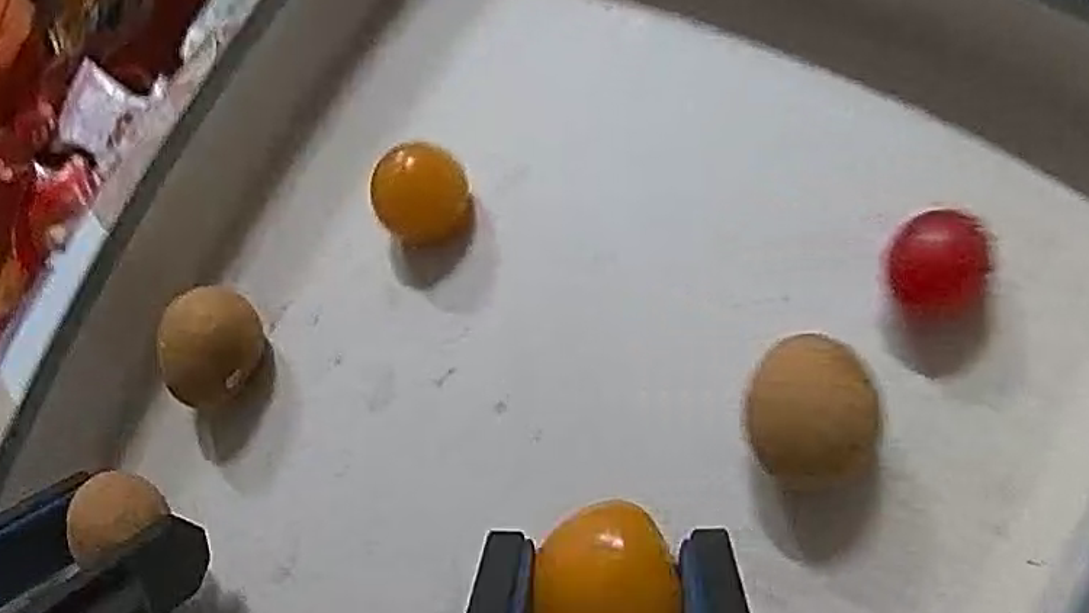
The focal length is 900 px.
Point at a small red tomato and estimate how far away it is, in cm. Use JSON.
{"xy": [941, 259], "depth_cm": 14.8}
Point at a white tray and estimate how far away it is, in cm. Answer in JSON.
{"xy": [699, 89], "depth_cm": 18.8}
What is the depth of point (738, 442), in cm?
16.6
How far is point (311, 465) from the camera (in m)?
0.191
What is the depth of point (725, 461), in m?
0.166
